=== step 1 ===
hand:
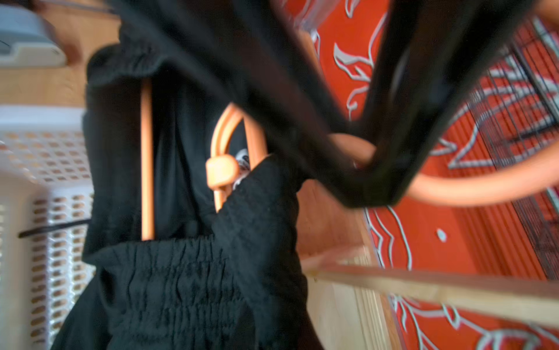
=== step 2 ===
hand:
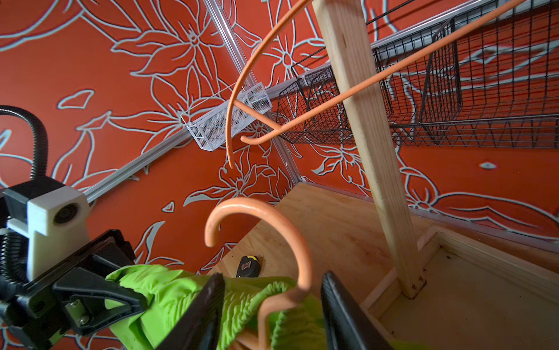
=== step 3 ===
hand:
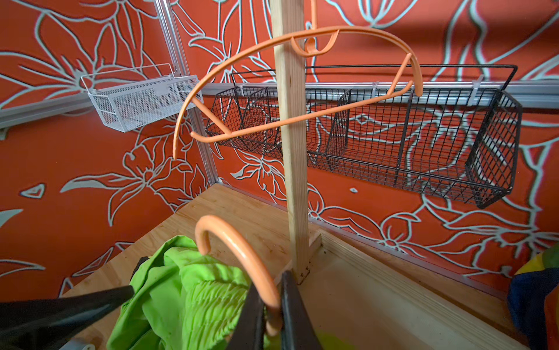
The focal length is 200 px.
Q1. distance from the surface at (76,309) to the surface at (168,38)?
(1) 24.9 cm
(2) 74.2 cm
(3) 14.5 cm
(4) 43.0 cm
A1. (2)

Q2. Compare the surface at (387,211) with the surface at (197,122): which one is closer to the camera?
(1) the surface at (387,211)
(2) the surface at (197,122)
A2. (1)

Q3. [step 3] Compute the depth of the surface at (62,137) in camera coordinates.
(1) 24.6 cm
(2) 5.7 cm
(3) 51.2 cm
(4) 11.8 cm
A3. (3)

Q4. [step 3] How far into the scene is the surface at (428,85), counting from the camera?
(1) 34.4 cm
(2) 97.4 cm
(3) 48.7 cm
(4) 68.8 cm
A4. (1)

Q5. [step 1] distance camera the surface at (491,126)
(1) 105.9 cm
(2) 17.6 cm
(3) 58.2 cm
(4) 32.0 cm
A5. (4)

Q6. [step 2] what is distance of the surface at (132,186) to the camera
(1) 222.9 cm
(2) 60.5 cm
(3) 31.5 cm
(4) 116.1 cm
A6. (2)

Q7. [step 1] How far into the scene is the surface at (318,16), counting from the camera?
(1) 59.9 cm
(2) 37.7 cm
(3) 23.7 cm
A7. (1)

